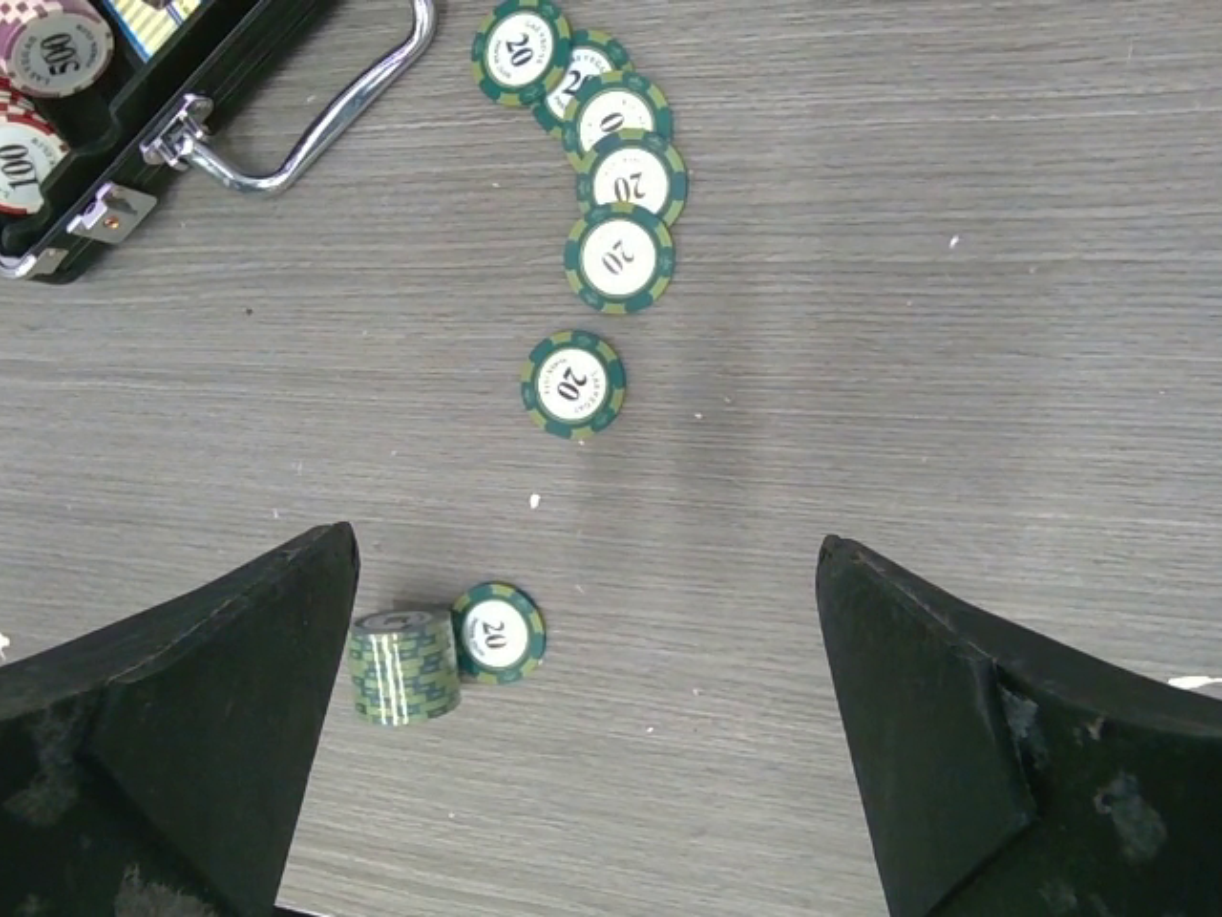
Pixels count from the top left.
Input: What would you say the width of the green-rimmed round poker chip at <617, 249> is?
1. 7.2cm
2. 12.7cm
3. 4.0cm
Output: 3.
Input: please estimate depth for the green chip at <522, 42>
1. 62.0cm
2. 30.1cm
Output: 2.
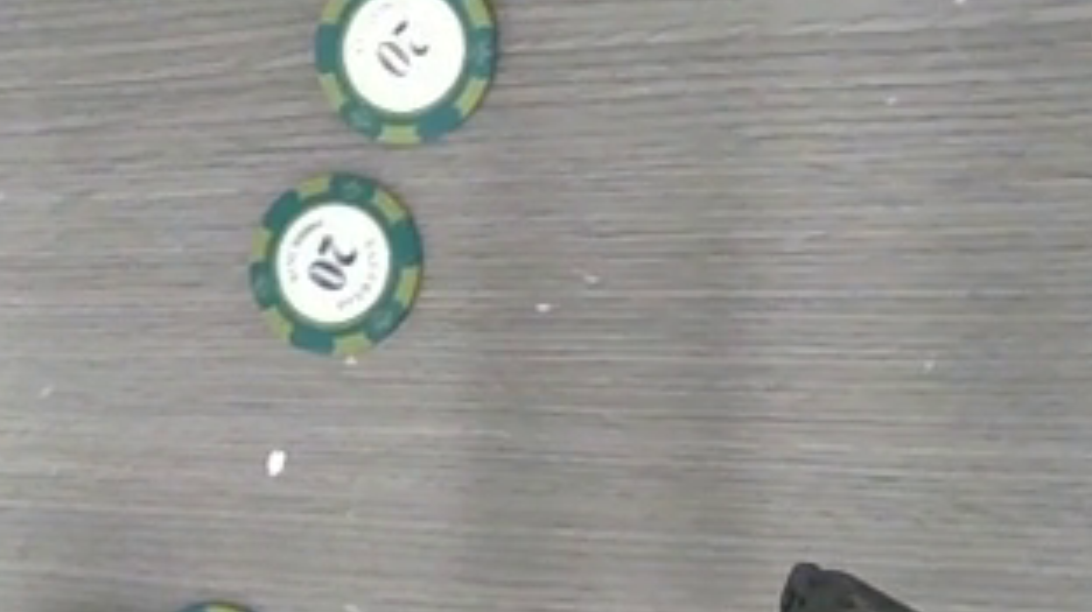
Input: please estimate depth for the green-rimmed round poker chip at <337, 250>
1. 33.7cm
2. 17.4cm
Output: 1.
